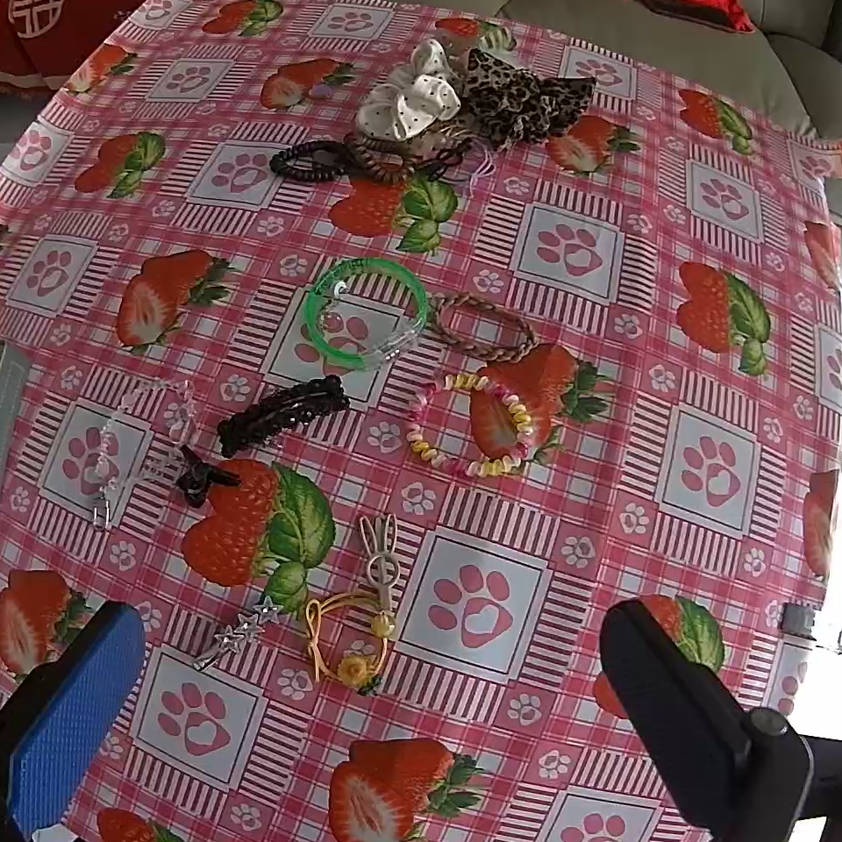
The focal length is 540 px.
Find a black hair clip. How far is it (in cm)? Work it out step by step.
Pixel: (294, 407)
Edge pixels: (220, 438), (342, 387)
Size in pixels = √((342 - 220)² + (438 - 387)²) = 132 px
Actual size ≈ 8.0 cm
Distance = focal length · actual size / size in pixels = 540 · 8.0 / 132 = 32.7 cm
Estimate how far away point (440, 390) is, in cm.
32.2
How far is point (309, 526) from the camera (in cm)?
30.6
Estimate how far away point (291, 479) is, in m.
0.314
